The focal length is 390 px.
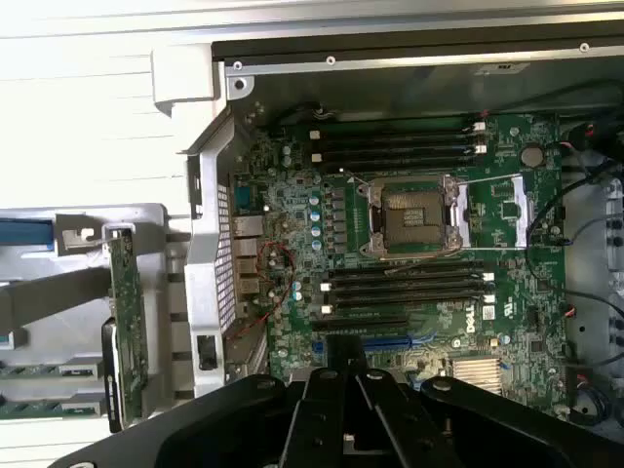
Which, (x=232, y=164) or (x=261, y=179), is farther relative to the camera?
(x=261, y=179)

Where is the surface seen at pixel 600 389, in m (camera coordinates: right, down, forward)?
(0.274, 0.144, 0.361)

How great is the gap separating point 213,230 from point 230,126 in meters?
0.062

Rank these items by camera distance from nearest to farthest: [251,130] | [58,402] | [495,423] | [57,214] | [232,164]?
[495,423] → [232,164] → [251,130] → [57,214] → [58,402]

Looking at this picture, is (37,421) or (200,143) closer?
(200,143)

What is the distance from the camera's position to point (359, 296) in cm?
36.1

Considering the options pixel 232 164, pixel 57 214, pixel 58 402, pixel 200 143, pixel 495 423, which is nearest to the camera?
pixel 495 423

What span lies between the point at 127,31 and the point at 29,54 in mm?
97

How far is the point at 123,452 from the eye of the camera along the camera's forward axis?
0.241 ft

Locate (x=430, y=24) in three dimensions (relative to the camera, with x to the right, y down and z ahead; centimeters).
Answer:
(11.5, -20.7, 36.9)

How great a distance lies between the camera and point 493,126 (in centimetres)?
35.8

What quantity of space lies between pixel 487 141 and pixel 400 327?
0.634 ft

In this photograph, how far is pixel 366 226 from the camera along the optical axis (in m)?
0.360

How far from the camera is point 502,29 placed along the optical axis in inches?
8.06

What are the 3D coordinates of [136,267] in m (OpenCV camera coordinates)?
(-0.156, 0.026, 0.342)

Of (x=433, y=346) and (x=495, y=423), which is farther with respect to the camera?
(x=433, y=346)

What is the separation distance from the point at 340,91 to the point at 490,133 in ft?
0.580

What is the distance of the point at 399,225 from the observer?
0.359 m

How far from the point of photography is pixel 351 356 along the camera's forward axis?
0.133 m

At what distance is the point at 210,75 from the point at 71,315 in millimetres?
286

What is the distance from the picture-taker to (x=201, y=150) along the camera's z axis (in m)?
0.222

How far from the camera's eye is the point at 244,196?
35.6cm

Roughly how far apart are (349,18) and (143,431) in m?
0.390
